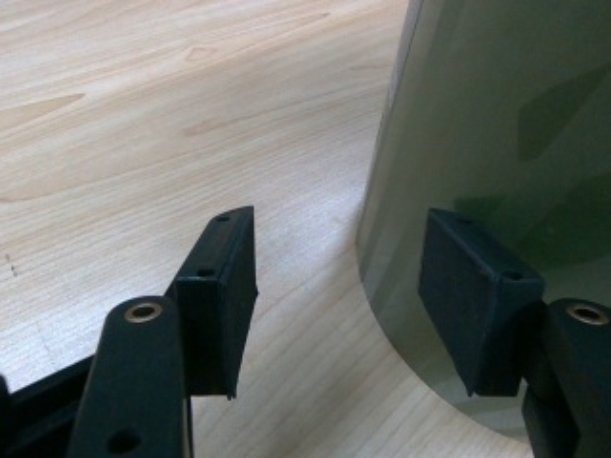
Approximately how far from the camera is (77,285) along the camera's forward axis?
170 mm

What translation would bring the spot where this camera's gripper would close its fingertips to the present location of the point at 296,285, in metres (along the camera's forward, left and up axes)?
(0.069, 0.012, -0.017)

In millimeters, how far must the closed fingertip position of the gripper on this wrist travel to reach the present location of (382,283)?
58

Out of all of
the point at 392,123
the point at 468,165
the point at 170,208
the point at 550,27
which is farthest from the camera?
the point at 170,208

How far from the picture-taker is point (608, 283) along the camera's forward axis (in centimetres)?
8.2

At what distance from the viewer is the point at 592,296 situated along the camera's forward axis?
0.086 m

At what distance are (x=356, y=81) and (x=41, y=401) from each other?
0.243m

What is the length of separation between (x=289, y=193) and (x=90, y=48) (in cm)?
15.8

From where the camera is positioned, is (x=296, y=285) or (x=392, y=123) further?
(x=296, y=285)

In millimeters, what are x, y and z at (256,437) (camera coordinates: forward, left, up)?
(148, 18, -75)

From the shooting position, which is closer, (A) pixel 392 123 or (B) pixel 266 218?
(A) pixel 392 123

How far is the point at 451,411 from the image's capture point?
0.162 meters

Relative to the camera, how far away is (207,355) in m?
0.079

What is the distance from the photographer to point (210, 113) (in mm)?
232

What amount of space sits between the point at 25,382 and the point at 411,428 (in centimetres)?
14.4

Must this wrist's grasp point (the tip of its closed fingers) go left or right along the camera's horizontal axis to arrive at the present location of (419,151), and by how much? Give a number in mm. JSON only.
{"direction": "right", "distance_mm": 20}

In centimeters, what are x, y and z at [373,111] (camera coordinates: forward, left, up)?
(24.8, -4.1, 7.0)

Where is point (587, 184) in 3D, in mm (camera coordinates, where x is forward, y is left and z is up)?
(75, -51, 8)

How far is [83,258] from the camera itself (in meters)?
0.177

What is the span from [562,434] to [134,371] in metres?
0.065

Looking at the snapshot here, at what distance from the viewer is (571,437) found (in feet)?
0.205

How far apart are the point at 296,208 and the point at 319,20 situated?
0.542 ft

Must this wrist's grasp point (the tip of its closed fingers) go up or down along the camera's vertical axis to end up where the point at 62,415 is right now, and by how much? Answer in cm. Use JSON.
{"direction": "down", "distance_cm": 2.1}

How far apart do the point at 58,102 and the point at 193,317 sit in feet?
0.668

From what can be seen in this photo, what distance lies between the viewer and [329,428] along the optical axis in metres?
0.153

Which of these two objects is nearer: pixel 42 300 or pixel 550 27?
pixel 550 27

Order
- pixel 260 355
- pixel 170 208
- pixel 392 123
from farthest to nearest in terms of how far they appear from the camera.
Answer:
pixel 170 208 → pixel 260 355 → pixel 392 123
